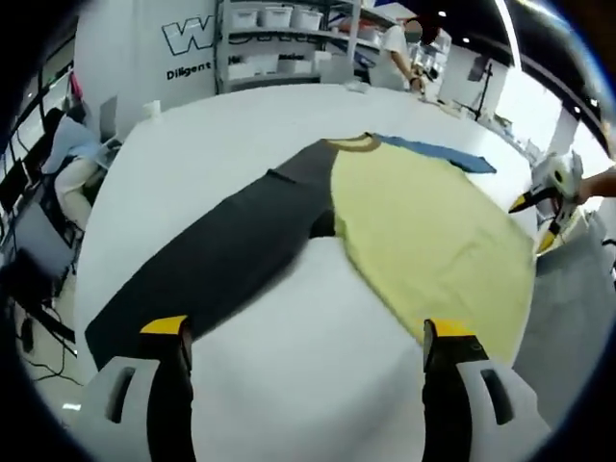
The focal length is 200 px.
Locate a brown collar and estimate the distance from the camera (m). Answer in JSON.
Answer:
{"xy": [354, 143], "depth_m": 0.359}

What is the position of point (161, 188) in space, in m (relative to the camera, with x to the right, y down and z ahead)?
(-0.234, -0.066, 0.250)

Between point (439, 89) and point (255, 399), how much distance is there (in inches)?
204.59

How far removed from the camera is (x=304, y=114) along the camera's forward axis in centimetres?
48.0

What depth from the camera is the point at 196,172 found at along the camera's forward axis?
0.277 meters

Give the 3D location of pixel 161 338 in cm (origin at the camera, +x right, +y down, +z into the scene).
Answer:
(-6.9, 5.0, 6.5)

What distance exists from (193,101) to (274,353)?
8.651 ft

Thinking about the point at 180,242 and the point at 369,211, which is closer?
the point at 180,242

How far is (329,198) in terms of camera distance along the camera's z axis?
237 millimetres

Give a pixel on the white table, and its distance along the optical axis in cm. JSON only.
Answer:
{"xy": [318, 385], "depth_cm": 11.7}

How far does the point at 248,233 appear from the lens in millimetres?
202

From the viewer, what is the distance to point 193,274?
16.4 centimetres

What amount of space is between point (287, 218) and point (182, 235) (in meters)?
0.120

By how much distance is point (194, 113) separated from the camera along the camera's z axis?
1.705 feet

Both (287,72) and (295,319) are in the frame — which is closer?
(295,319)

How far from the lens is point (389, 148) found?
14.46 inches

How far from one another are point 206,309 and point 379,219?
0.201 metres

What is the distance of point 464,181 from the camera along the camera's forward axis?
332 mm

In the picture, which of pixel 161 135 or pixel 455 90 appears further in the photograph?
pixel 455 90

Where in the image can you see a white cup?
[151, 108]
